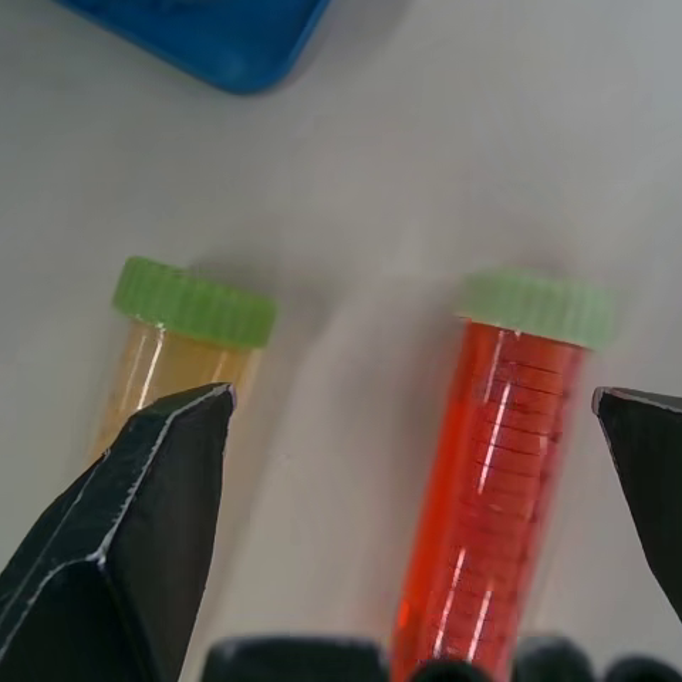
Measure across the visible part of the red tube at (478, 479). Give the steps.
True size ≈ 2.8 cm
Opposite edges: (432, 470), (549, 494)
Apparent size = √((549 − 432)² + (494 − 470)²) = 119 px
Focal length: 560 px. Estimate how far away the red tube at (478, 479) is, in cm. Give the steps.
Depth = focal length × true size / apparent size = 560 × 2.8 / 119 = 13.2 cm
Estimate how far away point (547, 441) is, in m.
0.128
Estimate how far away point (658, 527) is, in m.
0.083
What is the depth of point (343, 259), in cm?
14.6
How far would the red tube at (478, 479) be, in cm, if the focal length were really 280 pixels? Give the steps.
Depth = focal length × true size / apparent size = 280 × 2.8 / 119 = 6.6 cm
